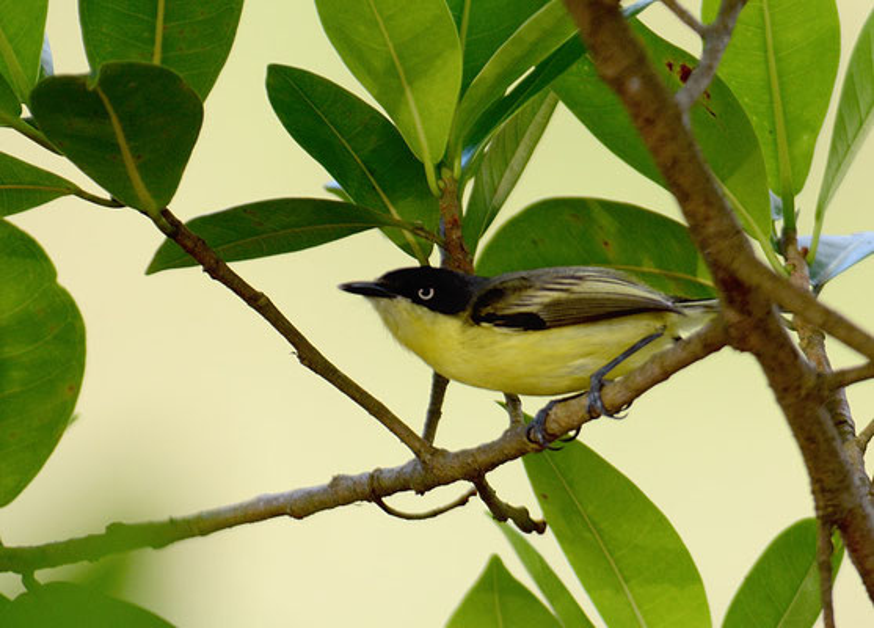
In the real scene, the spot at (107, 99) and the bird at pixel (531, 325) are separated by 6.1in, point to point.
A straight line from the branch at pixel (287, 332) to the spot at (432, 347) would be 3.9in long.
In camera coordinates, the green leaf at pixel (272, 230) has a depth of 14.1in.
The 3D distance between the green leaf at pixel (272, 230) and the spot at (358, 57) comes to 1.6in.
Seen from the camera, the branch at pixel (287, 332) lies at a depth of 13.3in.
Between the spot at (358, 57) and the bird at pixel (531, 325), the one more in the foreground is the spot at (358, 57).
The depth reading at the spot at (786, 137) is 15.6in.
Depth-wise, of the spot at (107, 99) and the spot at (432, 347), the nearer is the spot at (107, 99).
